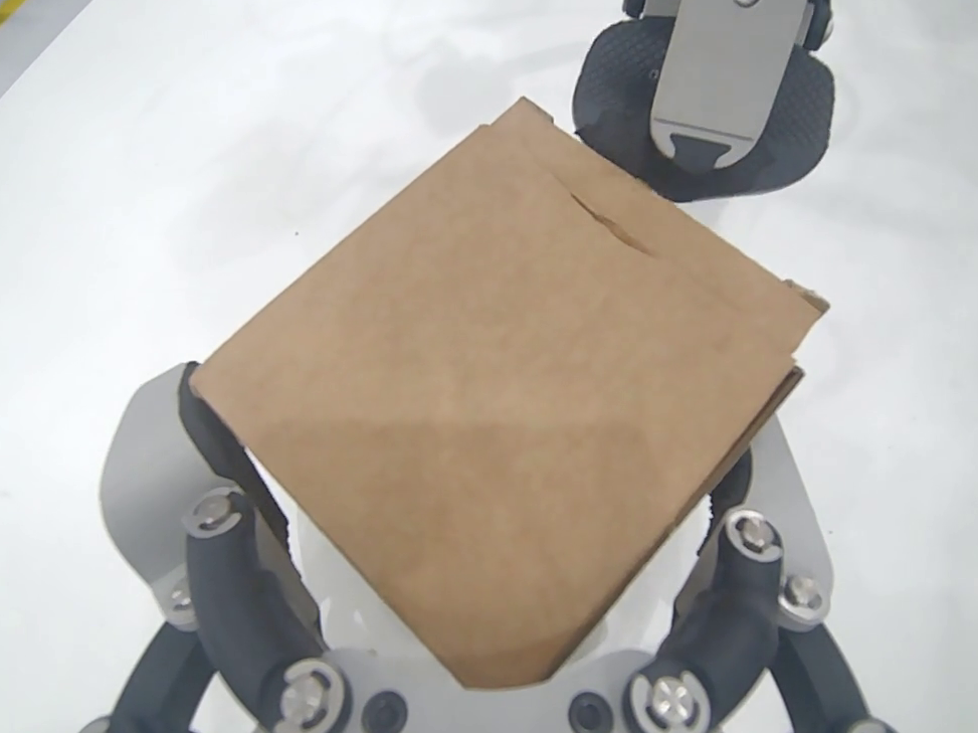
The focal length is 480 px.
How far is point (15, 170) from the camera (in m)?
0.207
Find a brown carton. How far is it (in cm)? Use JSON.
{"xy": [526, 367], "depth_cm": 9.1}
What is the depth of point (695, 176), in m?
0.105
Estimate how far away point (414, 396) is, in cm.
8.9
